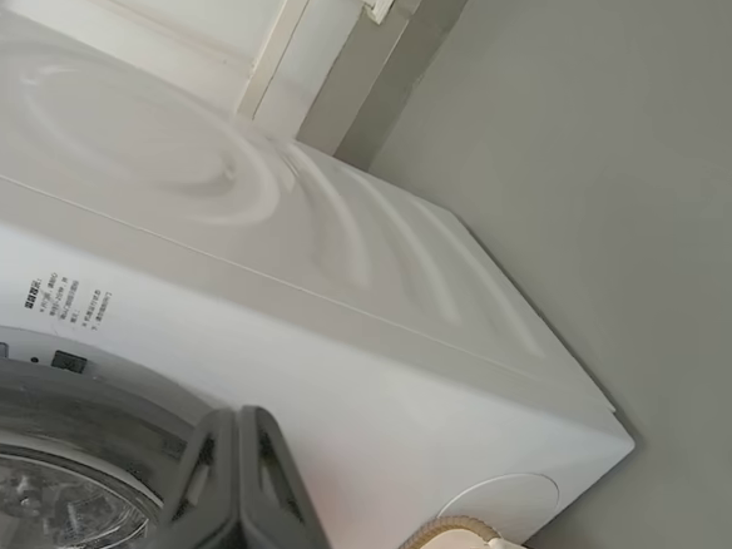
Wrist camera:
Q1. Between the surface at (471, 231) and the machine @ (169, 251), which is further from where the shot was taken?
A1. surface at (471, 231)

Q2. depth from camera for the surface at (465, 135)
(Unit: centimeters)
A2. 99.9

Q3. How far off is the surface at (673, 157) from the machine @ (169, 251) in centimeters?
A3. 49.2

